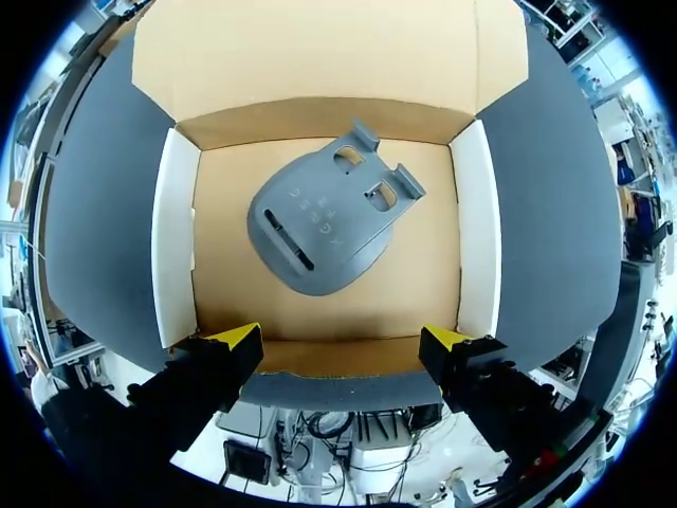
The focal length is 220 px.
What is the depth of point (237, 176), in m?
0.13
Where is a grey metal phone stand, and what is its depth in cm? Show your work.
Location: (328, 216)
Endpoints: (270, 270), (383, 161)
Span in the image = √((383 - 270)² + (270 - 161)²) = 157 px
True span ≈ 8.9 cm
Depth = focal length × true span / span in the image = 220 × 8.9 / 157 = 12.5 cm
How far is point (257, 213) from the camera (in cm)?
11.5
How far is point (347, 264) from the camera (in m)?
0.12
